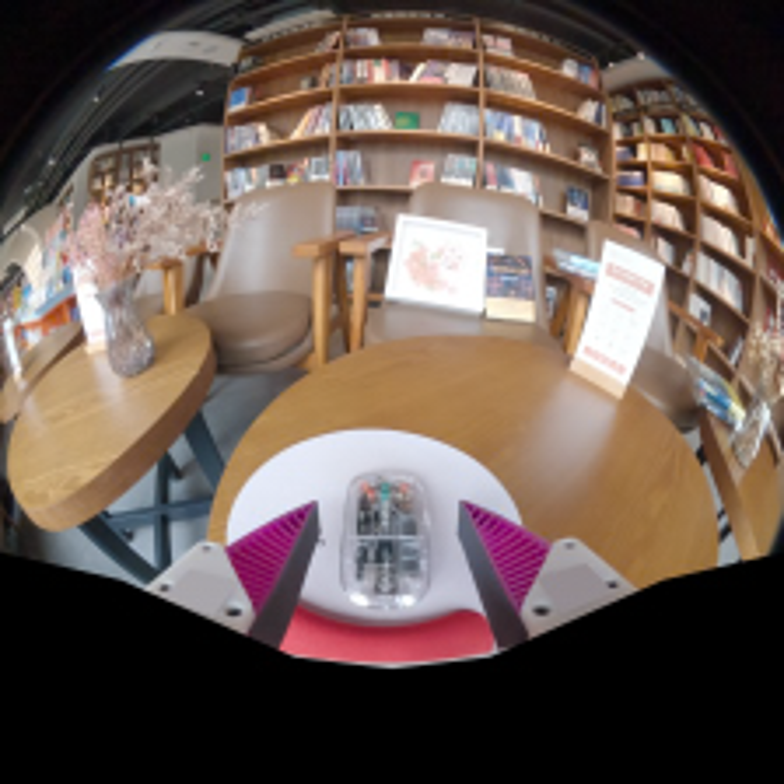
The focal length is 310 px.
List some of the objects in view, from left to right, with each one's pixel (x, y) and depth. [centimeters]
brown leather chair: [267, 306], 87.0 cm
white round placemat: [320, 470], 26.1 cm
book: [421, 173], 163.4 cm
white framed picture: [442, 264], 87.0 cm
book: [509, 278], 85.2 cm
brown leather chair: [512, 222], 86.9 cm
book: [575, 197], 141.2 cm
round wooden table: [593, 467], 27.2 cm
white sign card: [628, 292], 32.5 cm

